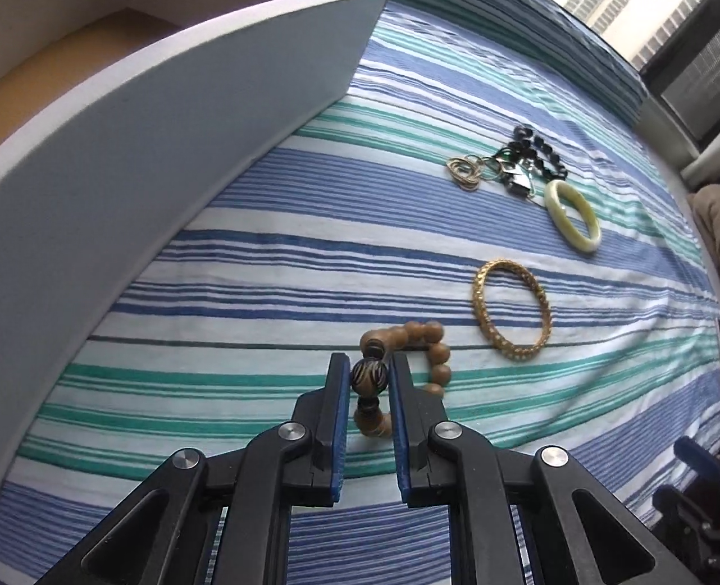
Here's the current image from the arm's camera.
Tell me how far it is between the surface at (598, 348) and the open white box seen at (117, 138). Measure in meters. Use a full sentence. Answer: The direct distance between the surface at (598, 348) and the open white box seen at (117, 138) works out to 0.317 m.
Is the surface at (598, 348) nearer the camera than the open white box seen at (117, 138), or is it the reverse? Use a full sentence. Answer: Of the surface at (598, 348) and the open white box seen at (117, 138), the shallower in depth is the open white box seen at (117, 138).
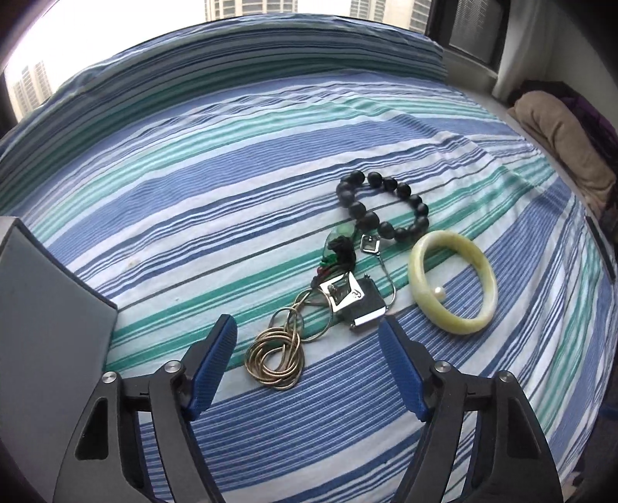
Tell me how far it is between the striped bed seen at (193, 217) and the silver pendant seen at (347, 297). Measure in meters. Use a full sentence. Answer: The direct distance between the striped bed seen at (193, 217) and the silver pendant seen at (347, 297) works out to 0.127 m.
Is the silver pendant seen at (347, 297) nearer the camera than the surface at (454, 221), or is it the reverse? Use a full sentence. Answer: Of the silver pendant seen at (347, 297) and the surface at (454, 221), the shallower in depth is the silver pendant seen at (347, 297).
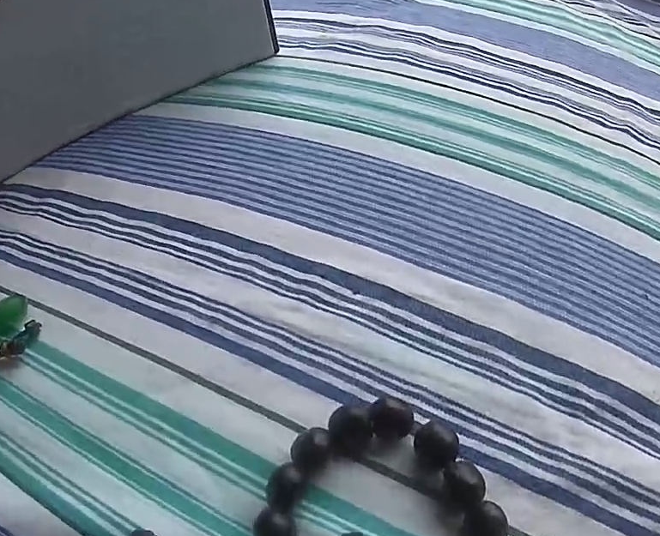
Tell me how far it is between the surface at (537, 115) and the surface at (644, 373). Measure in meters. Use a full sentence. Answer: The direct distance between the surface at (537, 115) and the surface at (644, 373) works out to 0.149 m.
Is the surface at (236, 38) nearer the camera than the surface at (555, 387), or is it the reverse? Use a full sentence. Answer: Of the surface at (236, 38) and the surface at (555, 387), the shallower in depth is the surface at (555, 387).
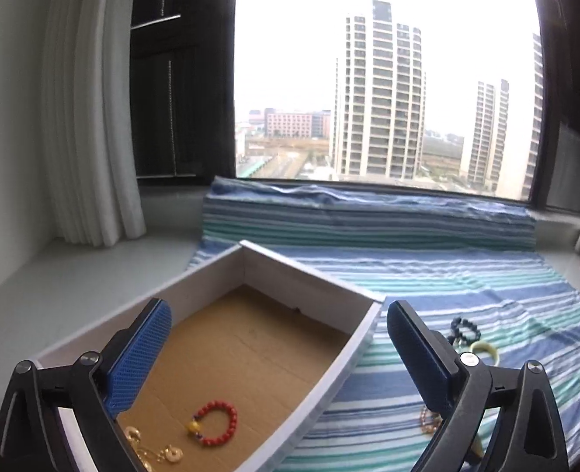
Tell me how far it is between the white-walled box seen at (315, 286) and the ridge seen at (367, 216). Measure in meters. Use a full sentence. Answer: The direct distance between the white-walled box seen at (315, 286) and the ridge seen at (367, 216) works out to 0.355 m.
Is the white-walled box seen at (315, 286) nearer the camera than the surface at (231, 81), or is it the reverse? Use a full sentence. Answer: Of the white-walled box seen at (315, 286) and the surface at (231, 81), the shallower in depth is the white-walled box seen at (315, 286).
